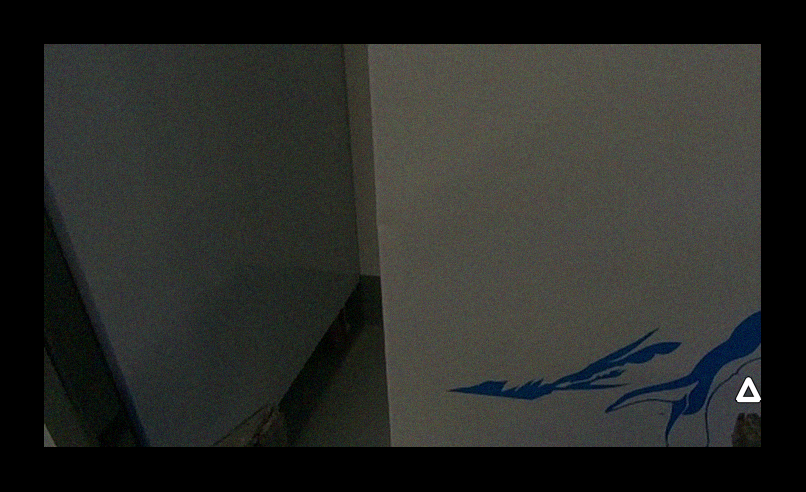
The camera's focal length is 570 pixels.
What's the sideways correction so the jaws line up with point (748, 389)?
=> Should be 5.4 inches right.
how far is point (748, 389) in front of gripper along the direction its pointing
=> Estimated 5.8 inches.
